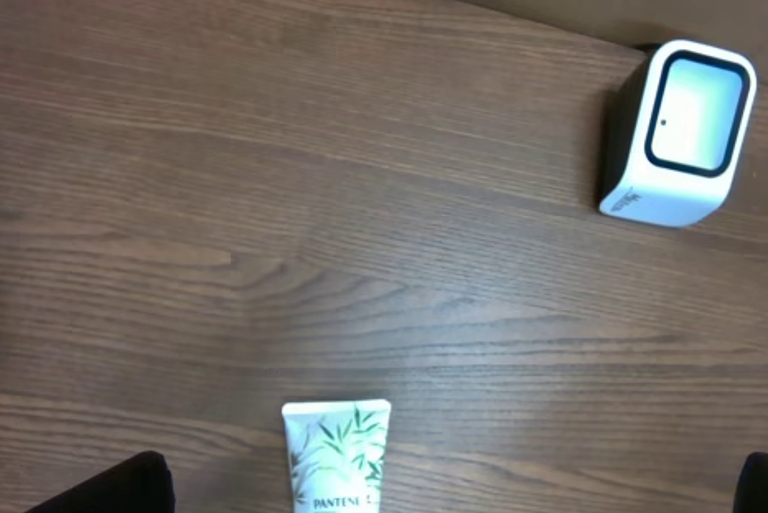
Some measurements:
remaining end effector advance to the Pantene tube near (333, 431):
23 cm
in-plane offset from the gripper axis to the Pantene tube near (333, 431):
8 cm to the left, then 19 cm down
